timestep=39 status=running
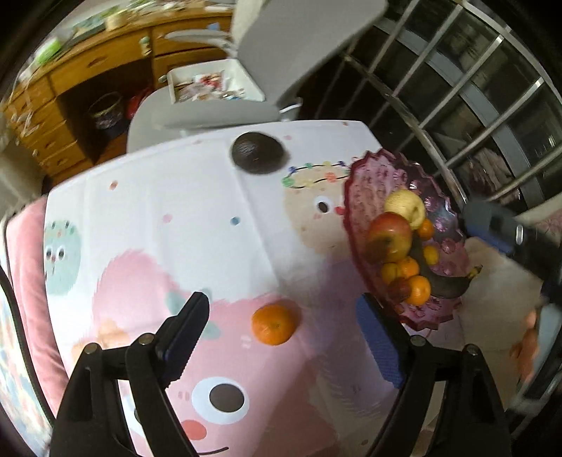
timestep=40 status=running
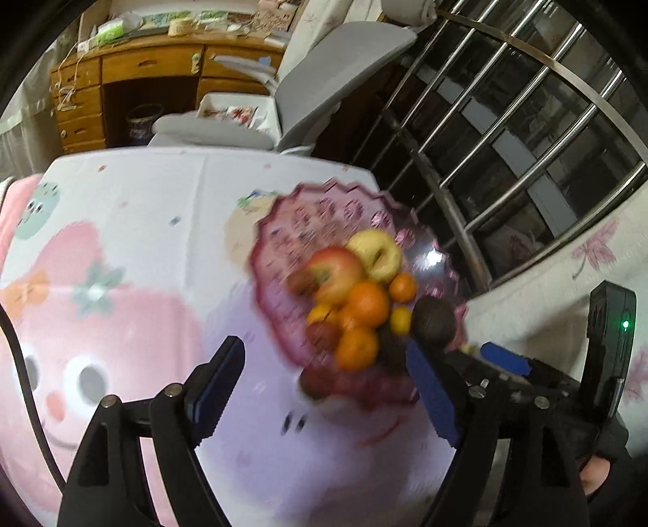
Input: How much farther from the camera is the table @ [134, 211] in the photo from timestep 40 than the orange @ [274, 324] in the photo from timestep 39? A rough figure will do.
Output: 45 mm.
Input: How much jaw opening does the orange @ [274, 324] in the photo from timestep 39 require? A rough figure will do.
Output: 48 mm.
